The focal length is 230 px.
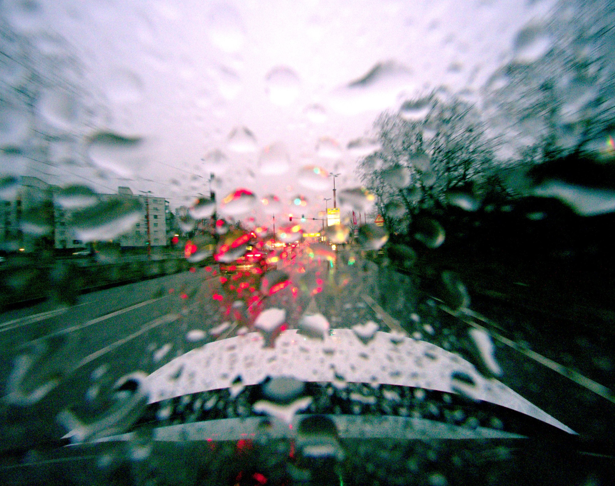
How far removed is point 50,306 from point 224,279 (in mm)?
4461

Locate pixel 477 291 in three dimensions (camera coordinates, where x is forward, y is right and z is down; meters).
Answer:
(6.36, 4.58, 1.36)

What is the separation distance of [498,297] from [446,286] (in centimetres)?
209

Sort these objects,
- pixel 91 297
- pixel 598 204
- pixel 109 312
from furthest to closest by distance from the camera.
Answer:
1. pixel 598 204
2. pixel 91 297
3. pixel 109 312

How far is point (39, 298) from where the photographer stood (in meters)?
6.44

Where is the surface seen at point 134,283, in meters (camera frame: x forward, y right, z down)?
(9.25, -7.13, 1.66)

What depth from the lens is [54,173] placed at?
7344 mm

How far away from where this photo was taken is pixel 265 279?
922 centimetres

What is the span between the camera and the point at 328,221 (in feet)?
125

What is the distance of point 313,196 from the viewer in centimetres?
3782

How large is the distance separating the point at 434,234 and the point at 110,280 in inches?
903

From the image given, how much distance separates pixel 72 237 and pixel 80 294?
92081 mm

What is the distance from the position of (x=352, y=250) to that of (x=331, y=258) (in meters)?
4.02

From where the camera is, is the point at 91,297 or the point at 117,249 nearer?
the point at 91,297

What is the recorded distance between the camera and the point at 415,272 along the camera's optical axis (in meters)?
10.4

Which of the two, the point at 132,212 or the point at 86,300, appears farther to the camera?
the point at 132,212

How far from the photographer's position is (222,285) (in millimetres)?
8594

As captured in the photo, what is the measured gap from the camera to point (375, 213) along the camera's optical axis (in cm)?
1963

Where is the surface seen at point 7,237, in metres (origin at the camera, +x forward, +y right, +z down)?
(64.13, -84.80, -1.18)

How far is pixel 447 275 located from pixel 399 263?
4979 mm

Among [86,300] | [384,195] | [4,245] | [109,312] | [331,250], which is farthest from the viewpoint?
[4,245]

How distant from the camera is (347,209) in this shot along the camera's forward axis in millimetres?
37667

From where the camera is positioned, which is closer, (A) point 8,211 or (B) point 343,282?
(B) point 343,282
